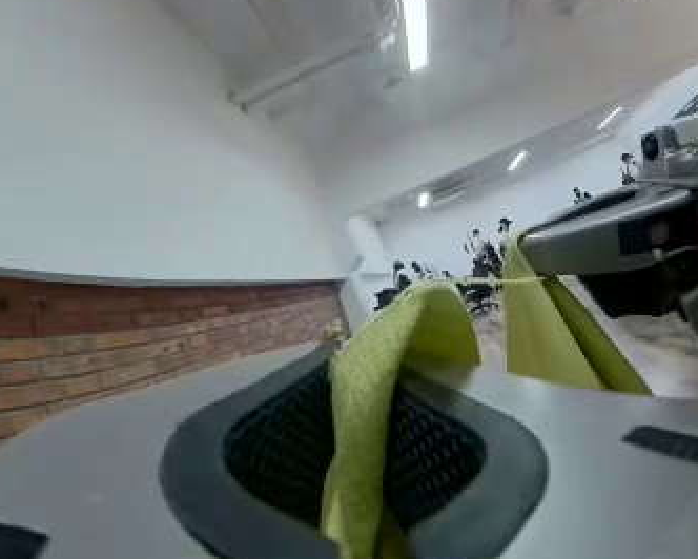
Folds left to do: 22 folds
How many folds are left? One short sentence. There are 22 folds left.
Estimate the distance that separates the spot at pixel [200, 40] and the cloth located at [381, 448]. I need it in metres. 2.47
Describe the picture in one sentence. A yellow-green cloth hangs near robotic equipment and a dark mesh-patterned object, in a white room with a brick lower wall and people in the background.
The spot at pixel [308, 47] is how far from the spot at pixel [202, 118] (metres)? 1.35
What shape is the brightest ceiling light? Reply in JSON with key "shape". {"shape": "long rectangle"}
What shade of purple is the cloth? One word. Yellow-green
